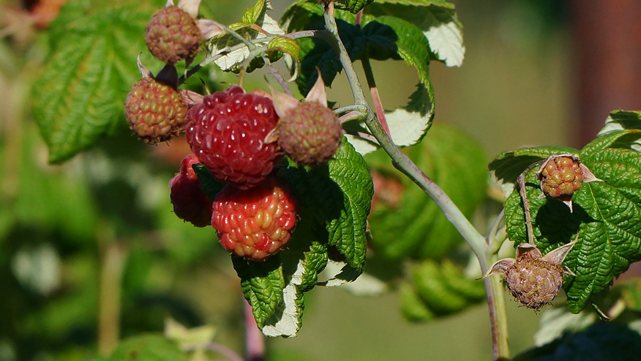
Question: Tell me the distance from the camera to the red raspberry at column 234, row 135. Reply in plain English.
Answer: The camera sees the red raspberry at column 234, row 135 at a depth of 262 mm.

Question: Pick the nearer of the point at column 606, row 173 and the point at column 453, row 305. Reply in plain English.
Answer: Between the point at column 606, row 173 and the point at column 453, row 305, the lens is nearest to the point at column 606, row 173.

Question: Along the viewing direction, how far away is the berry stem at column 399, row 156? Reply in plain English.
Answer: The berry stem at column 399, row 156 is at a depth of 280 mm.

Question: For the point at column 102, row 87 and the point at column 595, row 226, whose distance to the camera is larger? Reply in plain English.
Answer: Between the point at column 102, row 87 and the point at column 595, row 226, the more distant from the lens is the point at column 102, row 87.

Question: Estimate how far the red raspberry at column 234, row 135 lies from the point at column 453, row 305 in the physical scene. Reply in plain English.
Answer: The distance separating the point at column 453, row 305 and the red raspberry at column 234, row 135 is roughly 163 mm.

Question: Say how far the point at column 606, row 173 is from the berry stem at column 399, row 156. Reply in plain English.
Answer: Taking depth into account, the point at column 606, row 173 and the berry stem at column 399, row 156 are 41 mm apart.

